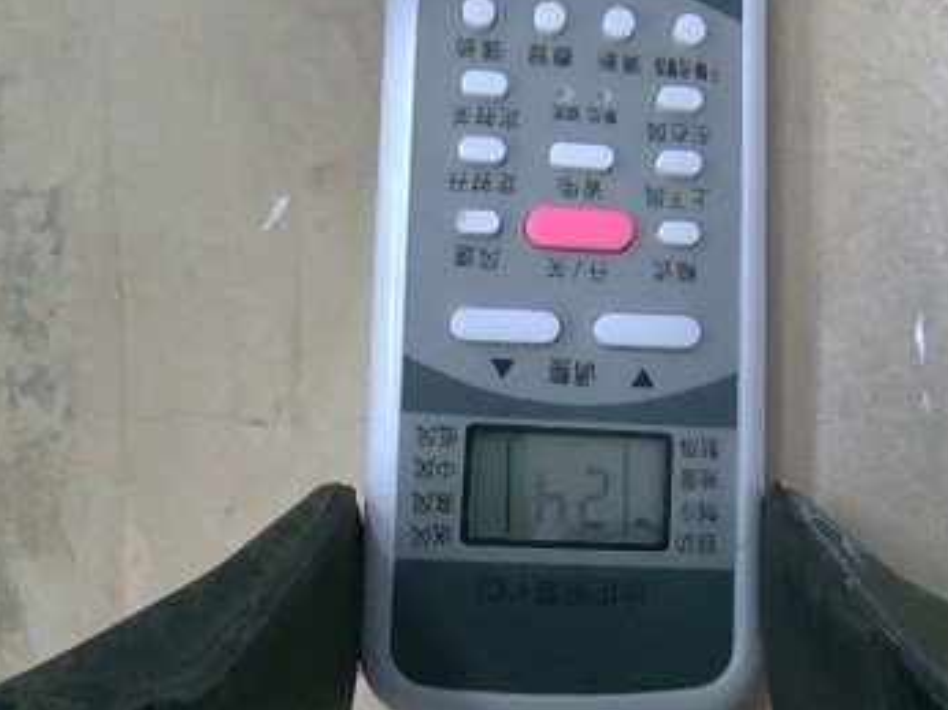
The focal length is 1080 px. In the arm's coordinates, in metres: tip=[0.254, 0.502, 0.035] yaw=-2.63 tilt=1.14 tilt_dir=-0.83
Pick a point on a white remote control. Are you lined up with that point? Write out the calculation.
White remote control: pixel (568, 316)
Going straight down, the gripper lands at: (565, 510)
Gap right in the image ≈ 0.006 m
Gap up in the image ≈ 0.024 m
Image right, in the arm's axes = (cos(yaw), sin(yaw)) = (cos(-2.63), sin(-2.63)) = (-0.872, -0.490)
Image up, in the arm's axes = (-sin(yaw), cos(yaw)) = (0.490, -0.872)
Move = gap right × image right + gap up × image up = 0.006 × (-0.872, -0.490) + 0.024 × (0.490, -0.872) = (0.007, -0.024) m
Target = tip + move = (0.254, 0.502) + (0.007, -0.024) = (0.261, 0.478) m
Length of the move = √(0.007² + (-0.024)²) = 0.025 m
Lined up (within 0.02 m)? 0.025 ≥ 0.02, so no
